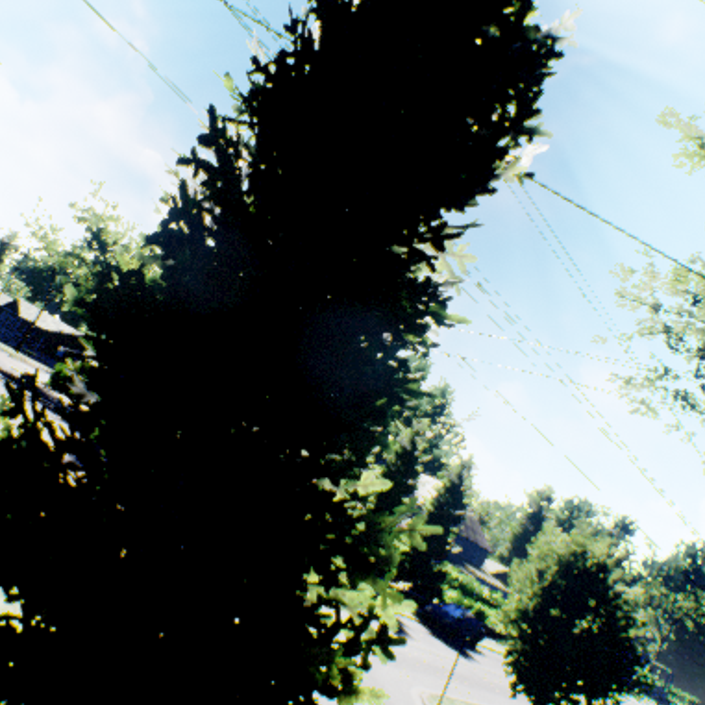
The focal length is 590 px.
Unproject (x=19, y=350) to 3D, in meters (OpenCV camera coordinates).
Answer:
(-44.94, -0.36, 74.53)

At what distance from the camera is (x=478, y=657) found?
113 feet

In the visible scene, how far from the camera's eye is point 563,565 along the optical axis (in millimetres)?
17272

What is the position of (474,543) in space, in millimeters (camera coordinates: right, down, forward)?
(15312, 24631, 83187)

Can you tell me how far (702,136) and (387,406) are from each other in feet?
64.9

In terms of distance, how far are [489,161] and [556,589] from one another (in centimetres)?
1388

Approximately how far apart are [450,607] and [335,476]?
34.2 metres

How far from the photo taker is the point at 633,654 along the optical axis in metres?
15.5

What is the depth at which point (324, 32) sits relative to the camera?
6450 mm

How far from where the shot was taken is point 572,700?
16080 millimetres

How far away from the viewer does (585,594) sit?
56.9ft

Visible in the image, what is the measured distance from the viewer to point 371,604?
6.51m

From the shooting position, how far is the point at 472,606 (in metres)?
47.1

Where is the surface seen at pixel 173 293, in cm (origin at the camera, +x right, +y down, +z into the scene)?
(-178, -60, 561)

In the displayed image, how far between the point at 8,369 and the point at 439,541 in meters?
36.2

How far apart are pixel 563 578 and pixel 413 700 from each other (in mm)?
5617

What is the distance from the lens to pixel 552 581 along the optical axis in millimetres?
16987
